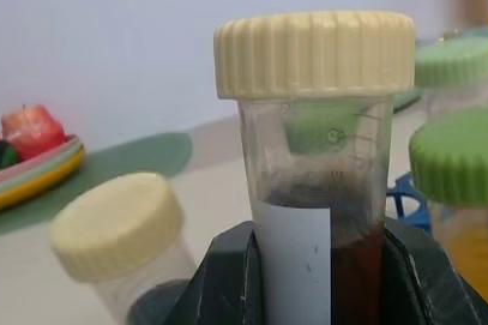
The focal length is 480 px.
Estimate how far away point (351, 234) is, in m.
0.08
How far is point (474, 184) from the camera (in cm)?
10.4
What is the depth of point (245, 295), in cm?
7.0
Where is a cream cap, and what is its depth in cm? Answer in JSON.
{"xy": [327, 53], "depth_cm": 6.8}
